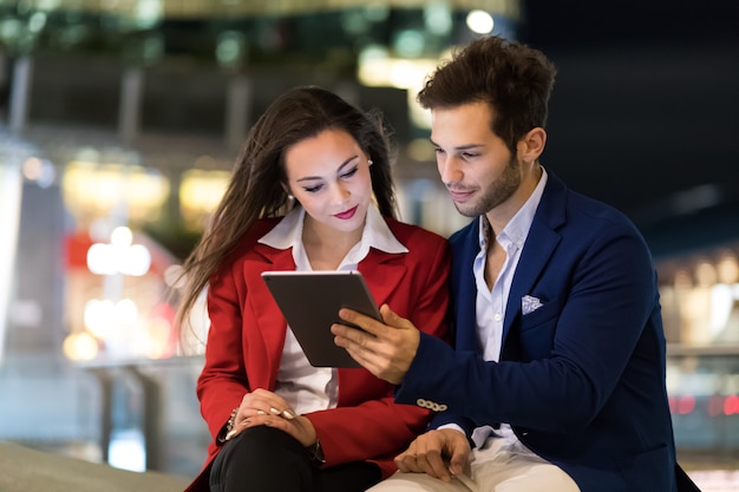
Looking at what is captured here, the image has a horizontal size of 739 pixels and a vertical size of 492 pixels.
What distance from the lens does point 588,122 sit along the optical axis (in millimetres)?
41062

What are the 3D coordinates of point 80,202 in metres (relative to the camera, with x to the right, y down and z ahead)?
(-4.83, -0.73, 18.36)

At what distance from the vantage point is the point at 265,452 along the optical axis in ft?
8.27

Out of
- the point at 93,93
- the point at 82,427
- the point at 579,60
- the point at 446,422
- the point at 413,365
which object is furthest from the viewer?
the point at 579,60

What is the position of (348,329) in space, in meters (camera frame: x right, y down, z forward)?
(-0.04, 0.18, 2.37)

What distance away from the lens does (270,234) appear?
3.22 meters

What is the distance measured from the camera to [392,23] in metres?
20.3

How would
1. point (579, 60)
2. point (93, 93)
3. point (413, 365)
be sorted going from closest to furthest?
point (413, 365) → point (93, 93) → point (579, 60)

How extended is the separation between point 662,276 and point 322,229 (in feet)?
39.0

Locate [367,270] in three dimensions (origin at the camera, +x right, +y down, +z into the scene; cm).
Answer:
(0, 7, 306)

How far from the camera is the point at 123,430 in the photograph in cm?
825

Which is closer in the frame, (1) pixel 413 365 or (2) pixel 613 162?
(1) pixel 413 365

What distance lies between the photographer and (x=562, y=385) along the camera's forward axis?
2375mm

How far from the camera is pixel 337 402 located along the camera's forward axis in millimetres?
3008

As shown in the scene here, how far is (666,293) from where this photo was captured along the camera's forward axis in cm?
991

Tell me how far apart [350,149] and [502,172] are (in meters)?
0.54

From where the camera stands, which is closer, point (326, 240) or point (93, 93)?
point (326, 240)

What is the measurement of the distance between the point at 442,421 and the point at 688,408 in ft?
15.6

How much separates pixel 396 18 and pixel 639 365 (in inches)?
720

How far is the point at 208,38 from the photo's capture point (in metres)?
20.2

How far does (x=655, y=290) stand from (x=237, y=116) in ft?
55.3

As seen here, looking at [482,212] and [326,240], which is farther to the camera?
[326,240]

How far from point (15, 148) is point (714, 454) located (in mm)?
14099
